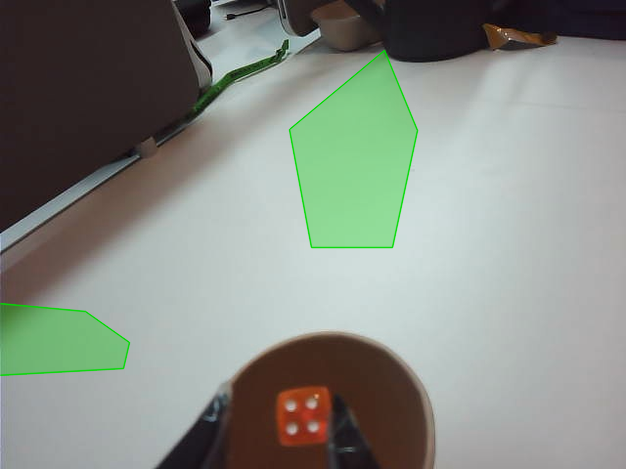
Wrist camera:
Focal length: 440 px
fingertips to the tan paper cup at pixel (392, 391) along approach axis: 0.046 m
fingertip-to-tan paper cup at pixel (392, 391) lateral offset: right: 0.034 m
